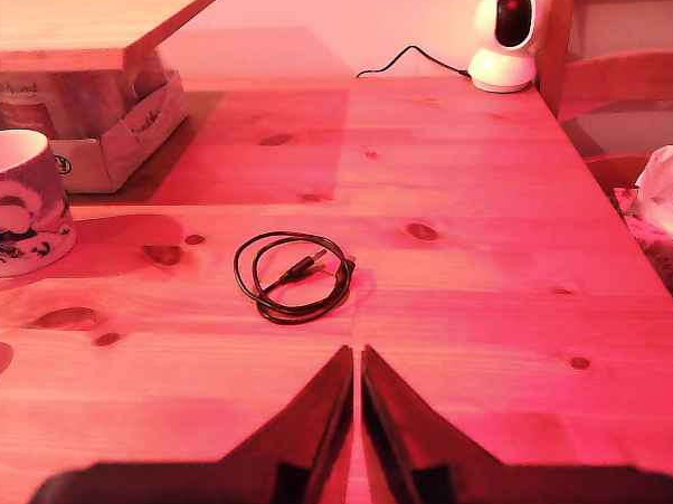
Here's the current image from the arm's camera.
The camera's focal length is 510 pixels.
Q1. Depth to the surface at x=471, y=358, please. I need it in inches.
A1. 11.8 in

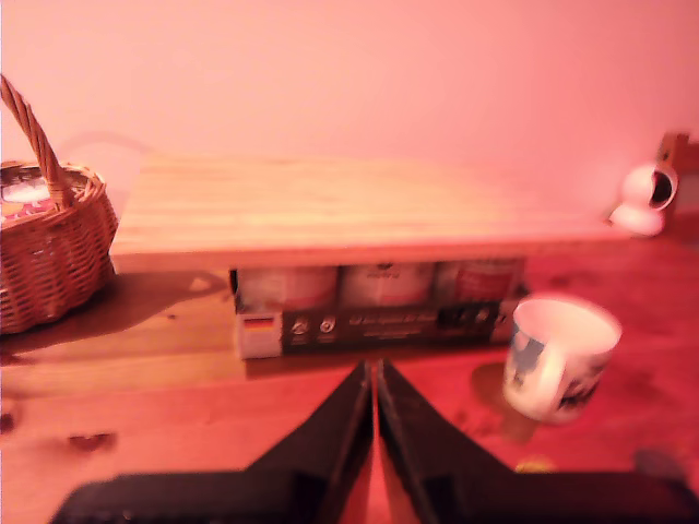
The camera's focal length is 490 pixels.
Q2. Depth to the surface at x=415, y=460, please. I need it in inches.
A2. 3.2 in

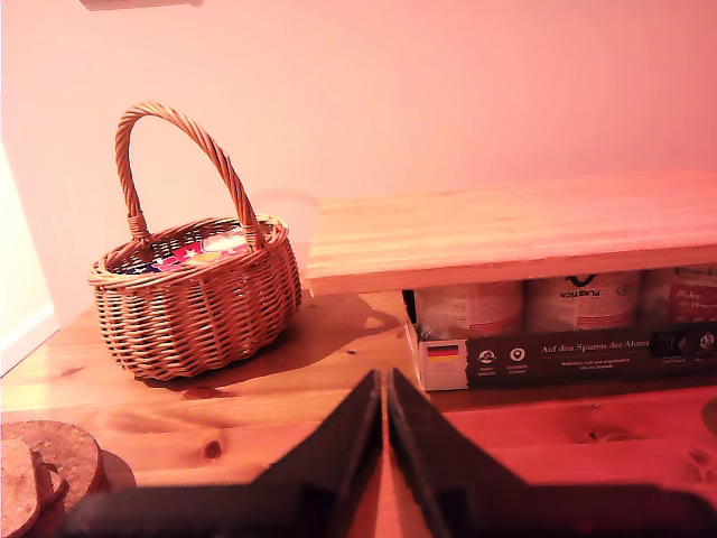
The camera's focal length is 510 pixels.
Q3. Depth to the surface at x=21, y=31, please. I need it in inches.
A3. 26.3 in

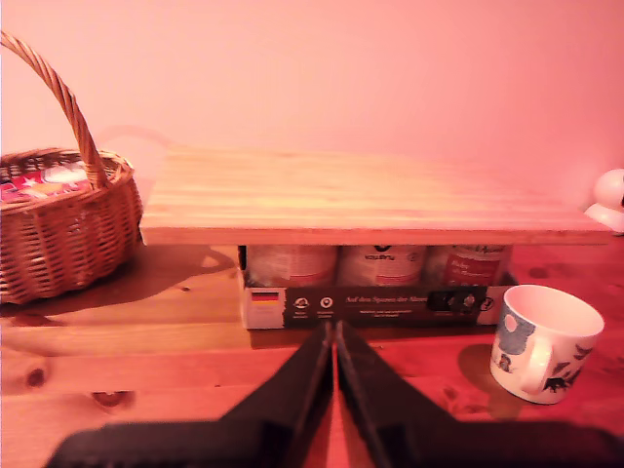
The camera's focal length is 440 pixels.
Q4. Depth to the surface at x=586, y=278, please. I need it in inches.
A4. 26.3 in

